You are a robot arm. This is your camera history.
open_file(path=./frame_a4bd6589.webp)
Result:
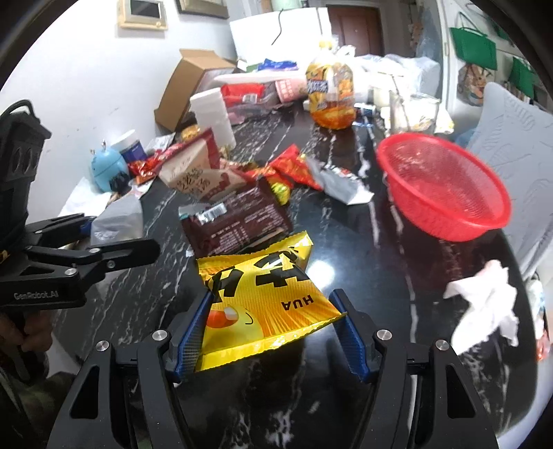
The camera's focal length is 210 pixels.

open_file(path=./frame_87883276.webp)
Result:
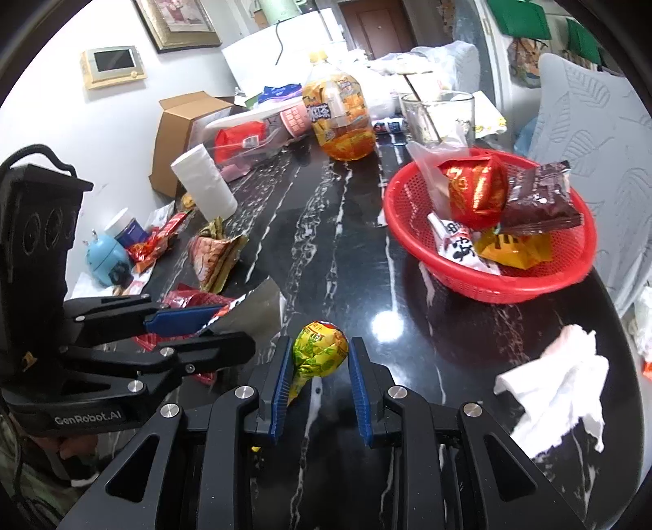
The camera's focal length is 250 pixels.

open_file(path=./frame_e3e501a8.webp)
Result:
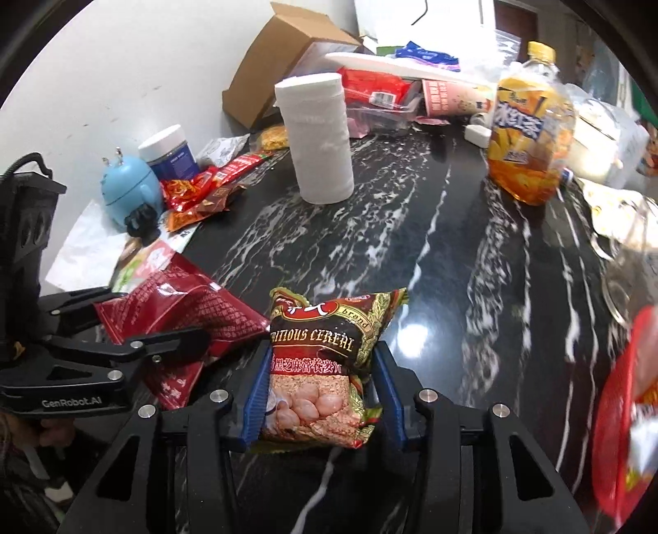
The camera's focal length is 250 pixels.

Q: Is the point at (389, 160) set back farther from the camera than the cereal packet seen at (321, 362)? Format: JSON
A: {"answer": true}
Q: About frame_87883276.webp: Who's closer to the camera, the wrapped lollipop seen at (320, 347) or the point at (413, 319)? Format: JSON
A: {"answer": "wrapped lollipop seen at (320, 347)"}
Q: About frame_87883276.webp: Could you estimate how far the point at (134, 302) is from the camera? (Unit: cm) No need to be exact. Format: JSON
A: {"answer_cm": 14}
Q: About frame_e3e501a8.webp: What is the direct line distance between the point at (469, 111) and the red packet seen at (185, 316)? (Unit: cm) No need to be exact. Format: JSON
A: {"answer_cm": 54}
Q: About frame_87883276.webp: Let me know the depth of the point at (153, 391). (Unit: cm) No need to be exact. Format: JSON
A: {"answer_cm": 7}
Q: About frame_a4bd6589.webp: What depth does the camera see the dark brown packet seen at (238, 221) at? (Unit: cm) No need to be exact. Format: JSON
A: {"answer_cm": 19}
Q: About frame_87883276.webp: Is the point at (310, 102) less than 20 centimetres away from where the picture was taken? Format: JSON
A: {"answer": false}
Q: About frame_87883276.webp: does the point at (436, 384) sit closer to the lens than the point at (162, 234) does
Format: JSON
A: {"answer": true}
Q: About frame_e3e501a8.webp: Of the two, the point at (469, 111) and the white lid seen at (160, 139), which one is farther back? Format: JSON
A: {"answer": "point at (469, 111)"}
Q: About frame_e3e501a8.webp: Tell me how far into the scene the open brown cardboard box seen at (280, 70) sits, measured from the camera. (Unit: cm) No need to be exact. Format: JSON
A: {"answer_cm": 30}
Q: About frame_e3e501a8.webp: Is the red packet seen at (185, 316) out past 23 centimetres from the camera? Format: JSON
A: {"answer": false}
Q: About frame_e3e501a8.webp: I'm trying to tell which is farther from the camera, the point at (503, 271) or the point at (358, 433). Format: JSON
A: {"answer": "point at (503, 271)"}
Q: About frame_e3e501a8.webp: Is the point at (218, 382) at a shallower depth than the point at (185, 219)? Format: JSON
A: {"answer": true}
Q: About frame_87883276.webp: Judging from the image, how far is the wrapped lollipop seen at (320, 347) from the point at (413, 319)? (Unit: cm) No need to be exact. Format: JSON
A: {"answer_cm": 9}
